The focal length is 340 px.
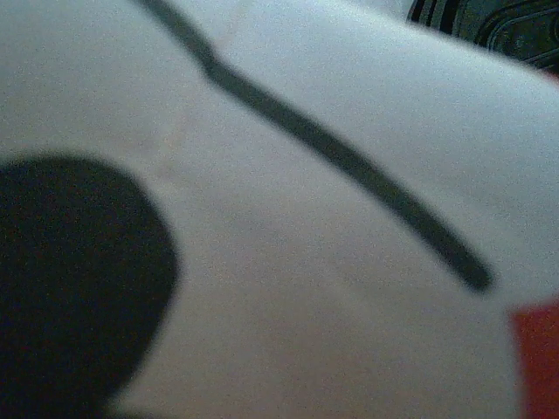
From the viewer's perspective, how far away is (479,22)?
0.140 metres

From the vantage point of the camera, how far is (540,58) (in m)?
0.143
